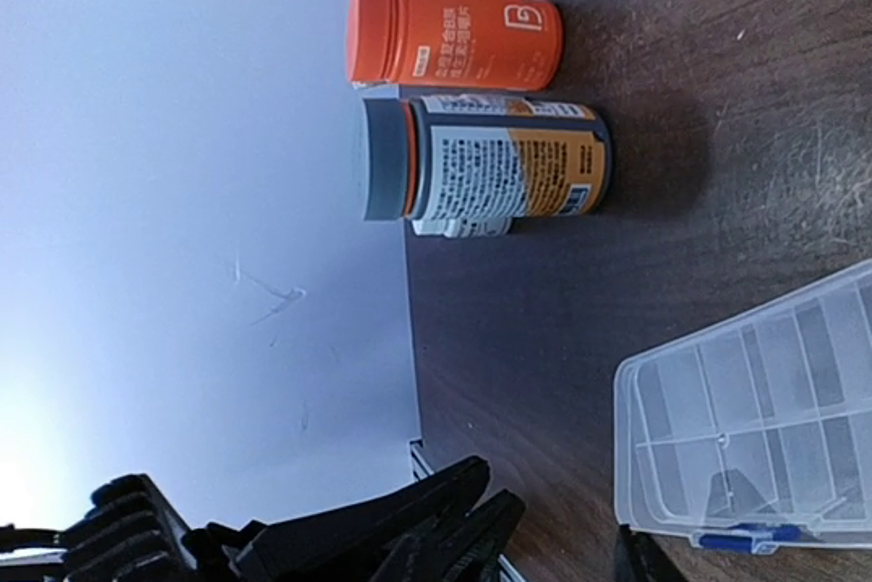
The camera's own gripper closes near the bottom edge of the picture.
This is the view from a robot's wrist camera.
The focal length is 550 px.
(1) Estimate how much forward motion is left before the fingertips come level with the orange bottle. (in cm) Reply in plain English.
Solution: 20.0 cm ahead.
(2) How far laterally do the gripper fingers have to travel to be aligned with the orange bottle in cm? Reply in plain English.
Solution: 5.0 cm left.
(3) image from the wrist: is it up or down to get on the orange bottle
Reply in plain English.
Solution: Move up in the image.
